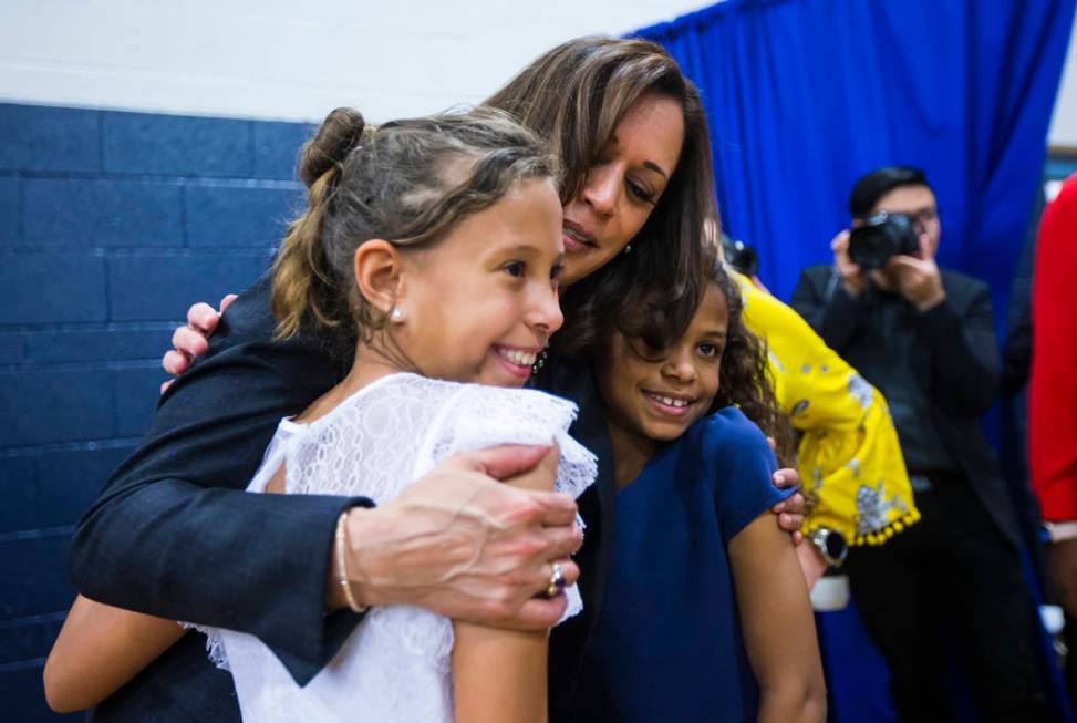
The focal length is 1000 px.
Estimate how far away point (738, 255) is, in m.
2.32
